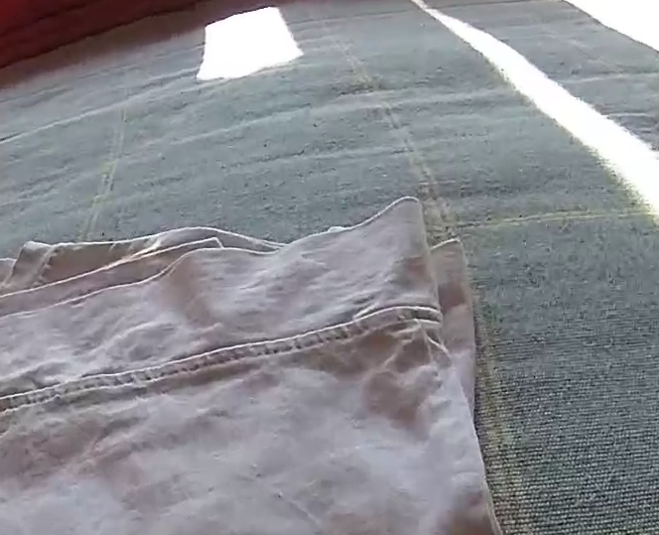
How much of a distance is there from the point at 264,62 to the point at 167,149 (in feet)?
0.424

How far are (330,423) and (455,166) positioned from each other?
0.161m

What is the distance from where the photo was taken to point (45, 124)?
1.568ft

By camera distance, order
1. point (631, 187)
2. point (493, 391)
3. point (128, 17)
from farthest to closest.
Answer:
point (128, 17)
point (631, 187)
point (493, 391)

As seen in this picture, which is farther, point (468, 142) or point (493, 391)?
point (468, 142)

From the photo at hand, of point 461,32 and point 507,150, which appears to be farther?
point 461,32

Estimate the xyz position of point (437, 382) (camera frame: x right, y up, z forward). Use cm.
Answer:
(3.0, -3.1, 20.0)

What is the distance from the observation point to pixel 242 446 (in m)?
0.193

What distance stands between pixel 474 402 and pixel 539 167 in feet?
0.467

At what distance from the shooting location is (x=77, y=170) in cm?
39.0

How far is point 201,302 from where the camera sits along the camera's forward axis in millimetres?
250

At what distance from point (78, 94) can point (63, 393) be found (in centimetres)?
35.1

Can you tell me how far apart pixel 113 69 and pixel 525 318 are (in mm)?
425

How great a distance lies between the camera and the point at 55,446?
0.205 m

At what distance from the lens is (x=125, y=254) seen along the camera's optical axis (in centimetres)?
29.2

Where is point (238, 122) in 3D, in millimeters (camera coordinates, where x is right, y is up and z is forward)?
(-48, 80, 398)

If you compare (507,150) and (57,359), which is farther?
(507,150)

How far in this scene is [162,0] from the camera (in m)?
0.670

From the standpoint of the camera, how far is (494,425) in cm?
20.1

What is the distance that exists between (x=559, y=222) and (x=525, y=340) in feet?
0.227

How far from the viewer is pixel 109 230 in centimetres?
32.2

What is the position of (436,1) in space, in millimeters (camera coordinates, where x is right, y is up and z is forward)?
(90, 212, 555)

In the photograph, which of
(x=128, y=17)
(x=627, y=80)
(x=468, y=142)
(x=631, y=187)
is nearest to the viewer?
(x=631, y=187)
